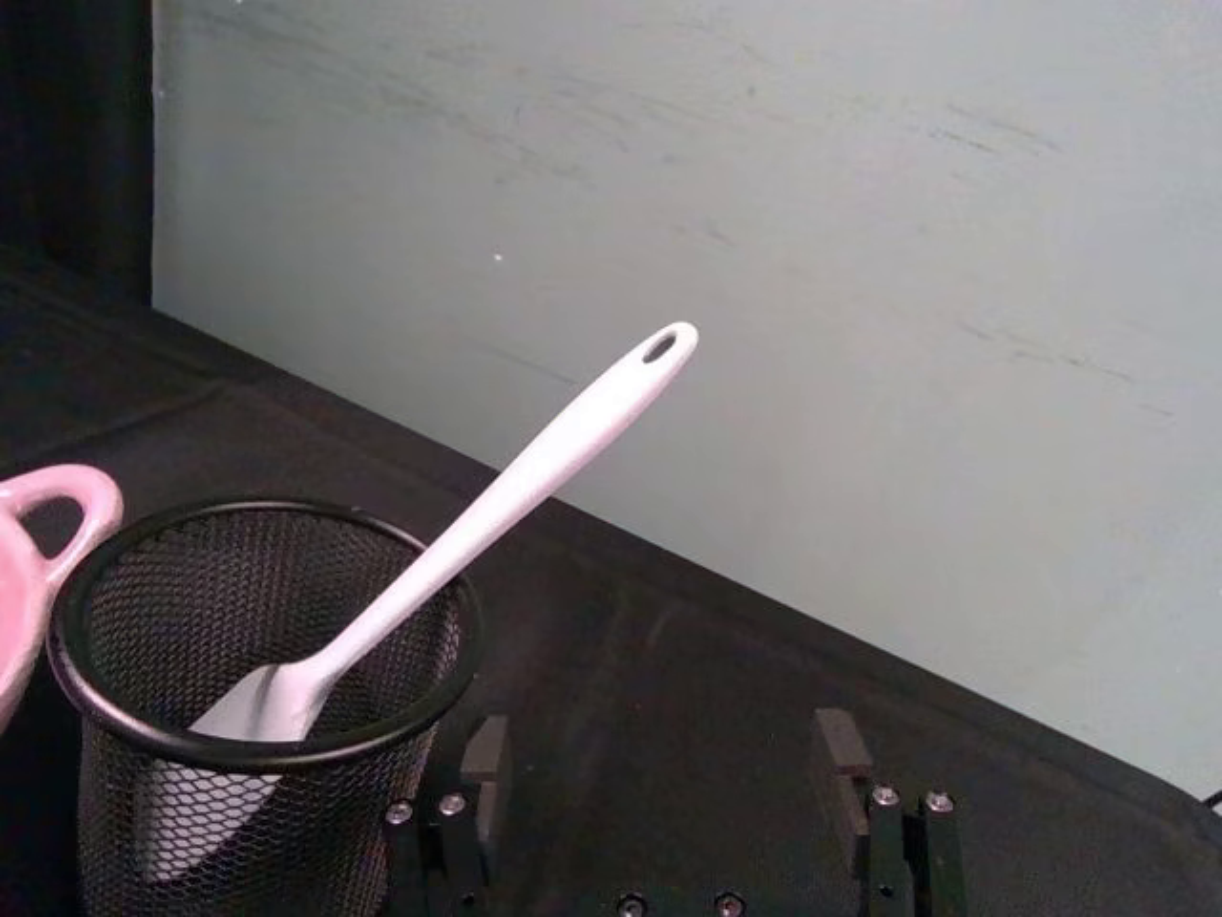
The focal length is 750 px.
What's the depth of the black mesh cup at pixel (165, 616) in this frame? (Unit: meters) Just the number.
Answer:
0.184
